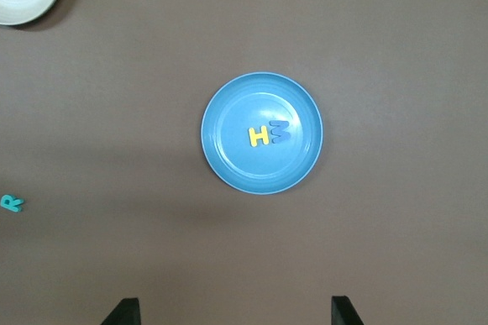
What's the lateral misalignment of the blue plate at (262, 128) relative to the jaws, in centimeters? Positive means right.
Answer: 2.2
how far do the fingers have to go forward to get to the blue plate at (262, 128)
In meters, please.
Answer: 0.394
